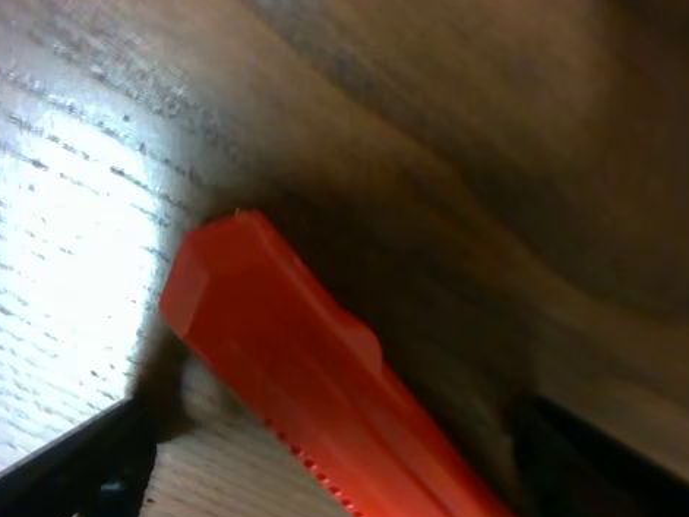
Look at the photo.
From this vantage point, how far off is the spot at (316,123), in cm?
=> Approximately 7.2 centimetres
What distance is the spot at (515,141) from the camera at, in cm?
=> Approximately 7.4 centimetres
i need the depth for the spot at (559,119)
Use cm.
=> Approximately 7.3 centimetres
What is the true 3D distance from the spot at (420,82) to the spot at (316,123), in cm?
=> Approximately 1.6 centimetres
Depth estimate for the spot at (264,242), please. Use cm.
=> Approximately 7.3 centimetres
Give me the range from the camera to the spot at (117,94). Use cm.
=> Approximately 6.9 centimetres
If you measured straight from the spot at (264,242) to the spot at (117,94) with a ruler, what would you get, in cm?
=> Approximately 3.1 centimetres
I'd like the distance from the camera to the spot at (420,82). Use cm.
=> Approximately 7.0 centimetres
